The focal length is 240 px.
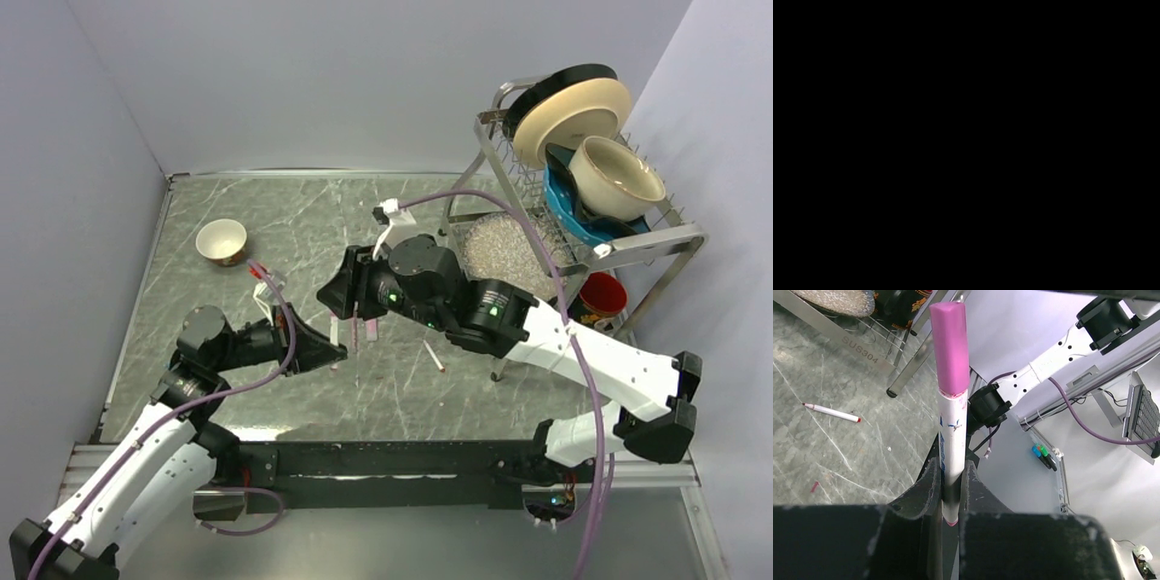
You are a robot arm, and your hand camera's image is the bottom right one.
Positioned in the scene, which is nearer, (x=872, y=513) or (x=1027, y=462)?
(x=872, y=513)

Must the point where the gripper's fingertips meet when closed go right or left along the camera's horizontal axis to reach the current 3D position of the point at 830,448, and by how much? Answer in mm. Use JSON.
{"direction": "left", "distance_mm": 198}

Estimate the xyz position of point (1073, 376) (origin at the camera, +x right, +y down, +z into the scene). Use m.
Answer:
(0.359, -0.200, 0.785)

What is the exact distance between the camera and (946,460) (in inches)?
4.35

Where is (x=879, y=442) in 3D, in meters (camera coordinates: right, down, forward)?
(-0.154, 0.010, 0.419)

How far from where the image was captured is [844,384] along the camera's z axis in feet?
1.398

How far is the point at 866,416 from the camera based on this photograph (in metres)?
0.426

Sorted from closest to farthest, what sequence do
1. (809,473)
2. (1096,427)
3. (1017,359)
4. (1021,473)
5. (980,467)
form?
(809,473)
(980,467)
(1021,473)
(1017,359)
(1096,427)

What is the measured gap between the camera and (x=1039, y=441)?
0.928 meters

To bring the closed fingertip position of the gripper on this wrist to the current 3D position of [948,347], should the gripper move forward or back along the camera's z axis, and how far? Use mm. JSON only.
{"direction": "back", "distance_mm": 72}

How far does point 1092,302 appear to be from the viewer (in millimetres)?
401

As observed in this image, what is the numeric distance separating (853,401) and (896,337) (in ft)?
0.753

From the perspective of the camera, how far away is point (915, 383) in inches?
22.39

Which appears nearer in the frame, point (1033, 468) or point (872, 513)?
point (872, 513)

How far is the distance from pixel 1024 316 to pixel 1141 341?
0.338 metres

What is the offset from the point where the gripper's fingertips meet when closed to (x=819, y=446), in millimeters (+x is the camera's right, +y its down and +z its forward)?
(-208, -3, 195)

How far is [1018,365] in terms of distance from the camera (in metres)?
0.781

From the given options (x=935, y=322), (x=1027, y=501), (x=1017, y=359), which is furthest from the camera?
(x=1017, y=359)

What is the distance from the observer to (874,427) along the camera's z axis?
42.6 centimetres

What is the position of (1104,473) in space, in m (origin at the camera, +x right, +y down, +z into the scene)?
(0.661, 0.178, 1.116)

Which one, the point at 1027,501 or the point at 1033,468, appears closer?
the point at 1027,501

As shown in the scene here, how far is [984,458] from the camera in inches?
24.19

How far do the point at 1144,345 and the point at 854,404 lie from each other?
2.510 feet

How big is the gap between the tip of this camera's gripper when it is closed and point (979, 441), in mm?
480

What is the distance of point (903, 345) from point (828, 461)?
33.6 cm

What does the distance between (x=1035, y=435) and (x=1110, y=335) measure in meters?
0.553

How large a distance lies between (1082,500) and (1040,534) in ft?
4.618
